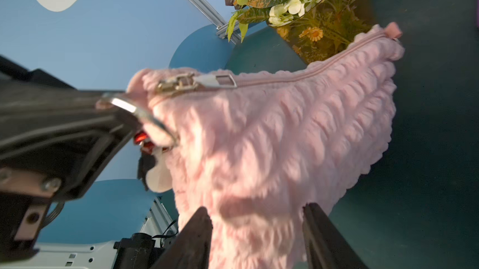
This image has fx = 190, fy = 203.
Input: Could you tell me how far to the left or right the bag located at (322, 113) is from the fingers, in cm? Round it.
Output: right 6 centimetres
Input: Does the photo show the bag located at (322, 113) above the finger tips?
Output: yes
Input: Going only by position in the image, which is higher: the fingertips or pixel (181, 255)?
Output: the fingertips
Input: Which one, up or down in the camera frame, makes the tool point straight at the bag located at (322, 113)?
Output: up
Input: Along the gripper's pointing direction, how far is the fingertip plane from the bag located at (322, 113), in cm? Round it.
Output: 7 centimetres
